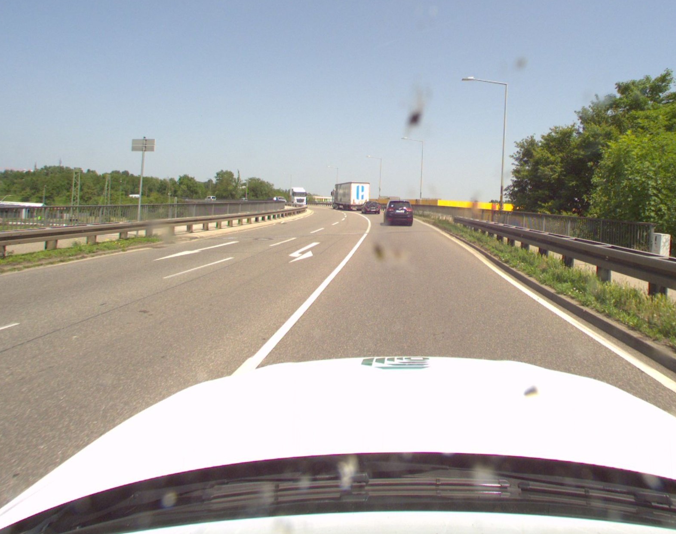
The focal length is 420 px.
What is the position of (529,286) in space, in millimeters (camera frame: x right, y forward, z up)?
(3391, 7121, -353)

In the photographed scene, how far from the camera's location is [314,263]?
35.0ft

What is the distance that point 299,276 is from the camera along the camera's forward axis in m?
8.82

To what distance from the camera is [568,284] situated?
6.16 meters

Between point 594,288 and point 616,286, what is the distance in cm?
34

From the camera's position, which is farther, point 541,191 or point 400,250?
point 541,191

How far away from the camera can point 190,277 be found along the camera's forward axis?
911cm

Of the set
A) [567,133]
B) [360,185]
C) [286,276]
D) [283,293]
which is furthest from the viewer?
[360,185]

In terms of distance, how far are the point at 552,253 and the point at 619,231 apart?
171 inches

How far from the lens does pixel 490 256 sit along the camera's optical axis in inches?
410

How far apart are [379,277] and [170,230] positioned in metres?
13.5

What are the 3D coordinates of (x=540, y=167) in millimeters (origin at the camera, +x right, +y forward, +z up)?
(10288, 19555, 4894)

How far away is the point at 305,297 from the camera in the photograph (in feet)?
23.0

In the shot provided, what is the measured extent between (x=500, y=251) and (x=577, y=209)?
14.0m

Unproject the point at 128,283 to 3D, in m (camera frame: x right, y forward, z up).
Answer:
(-3.86, 8.53, -0.24)

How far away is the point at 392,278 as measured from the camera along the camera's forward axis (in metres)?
8.43

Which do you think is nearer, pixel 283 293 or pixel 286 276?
pixel 283 293

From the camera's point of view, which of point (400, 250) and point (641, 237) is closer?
point (641, 237)

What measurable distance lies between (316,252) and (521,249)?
6.03 meters

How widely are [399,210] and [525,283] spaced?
54.9ft

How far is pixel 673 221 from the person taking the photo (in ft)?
28.8

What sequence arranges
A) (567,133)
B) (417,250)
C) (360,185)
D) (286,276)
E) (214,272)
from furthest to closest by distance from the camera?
1. (360,185)
2. (567,133)
3. (417,250)
4. (214,272)
5. (286,276)

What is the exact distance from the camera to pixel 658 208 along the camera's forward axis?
9394mm
